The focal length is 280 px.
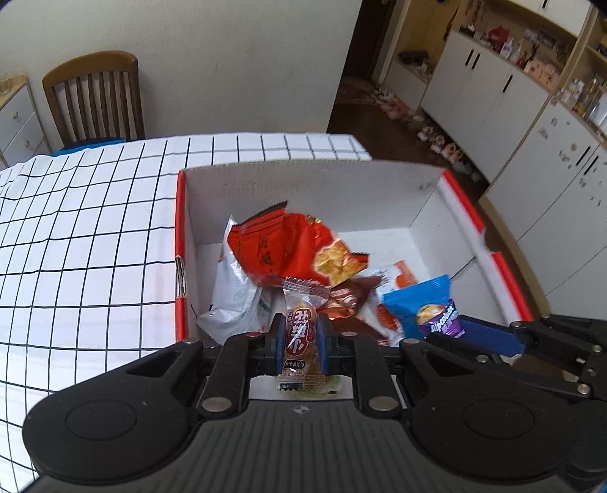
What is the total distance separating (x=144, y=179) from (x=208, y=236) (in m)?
0.15

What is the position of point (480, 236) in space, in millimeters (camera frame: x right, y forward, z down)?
(175, 236, -16)

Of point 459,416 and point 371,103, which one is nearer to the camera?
point 459,416

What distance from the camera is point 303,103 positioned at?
1.07m

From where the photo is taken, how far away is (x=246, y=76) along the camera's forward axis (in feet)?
2.95

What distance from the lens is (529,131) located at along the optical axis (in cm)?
113.4

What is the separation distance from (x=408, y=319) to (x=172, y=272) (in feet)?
0.75

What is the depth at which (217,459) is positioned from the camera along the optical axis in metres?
0.04

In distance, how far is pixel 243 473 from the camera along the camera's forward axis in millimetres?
39

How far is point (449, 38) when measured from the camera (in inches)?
57.37

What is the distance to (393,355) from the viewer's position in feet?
0.30

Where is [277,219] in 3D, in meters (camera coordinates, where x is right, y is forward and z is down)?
(-0.015, 0.189, -0.023)

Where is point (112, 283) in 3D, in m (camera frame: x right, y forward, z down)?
(-0.196, 0.248, 0.032)

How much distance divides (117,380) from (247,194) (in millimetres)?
208

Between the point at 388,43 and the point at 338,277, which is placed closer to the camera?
the point at 338,277

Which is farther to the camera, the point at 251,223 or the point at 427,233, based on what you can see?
the point at 427,233

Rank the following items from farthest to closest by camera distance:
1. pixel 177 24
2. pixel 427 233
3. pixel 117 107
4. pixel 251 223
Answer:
1. pixel 117 107
2. pixel 177 24
3. pixel 427 233
4. pixel 251 223

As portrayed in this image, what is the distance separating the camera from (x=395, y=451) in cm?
4.3

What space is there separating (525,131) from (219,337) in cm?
186.9

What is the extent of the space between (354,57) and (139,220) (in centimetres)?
280.1

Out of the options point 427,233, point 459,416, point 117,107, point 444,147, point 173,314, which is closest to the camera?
point 459,416

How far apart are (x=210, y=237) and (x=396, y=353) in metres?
0.23

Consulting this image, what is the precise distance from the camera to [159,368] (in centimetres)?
7.9
